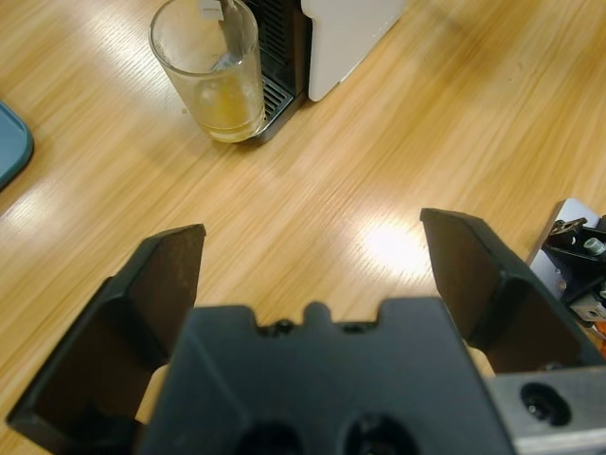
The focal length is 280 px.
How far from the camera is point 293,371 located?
4.7cm

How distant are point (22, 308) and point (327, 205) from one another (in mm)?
289

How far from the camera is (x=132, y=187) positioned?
269mm

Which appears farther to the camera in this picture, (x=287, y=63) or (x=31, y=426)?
(x=287, y=63)

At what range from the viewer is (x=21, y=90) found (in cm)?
28.0

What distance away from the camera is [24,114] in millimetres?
275

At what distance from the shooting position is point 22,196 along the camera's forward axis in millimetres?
259

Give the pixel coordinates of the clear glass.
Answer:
[210, 71]

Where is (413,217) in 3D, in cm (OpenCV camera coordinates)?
(10.5, -2.8, 28.4)

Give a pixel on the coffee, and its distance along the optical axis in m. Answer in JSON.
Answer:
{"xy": [228, 106], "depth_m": 0.218}

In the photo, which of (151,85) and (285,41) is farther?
(151,85)

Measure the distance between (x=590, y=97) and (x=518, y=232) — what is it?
22.0cm

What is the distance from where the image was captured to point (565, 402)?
0.04 m

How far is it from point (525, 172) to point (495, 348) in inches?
11.95

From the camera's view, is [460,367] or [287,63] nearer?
[460,367]

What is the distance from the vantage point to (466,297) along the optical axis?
9.0cm

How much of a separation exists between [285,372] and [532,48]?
0.49m

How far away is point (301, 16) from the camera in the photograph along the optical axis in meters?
0.20

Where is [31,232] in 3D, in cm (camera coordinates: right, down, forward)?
(-25.5, -1.2, 25.3)
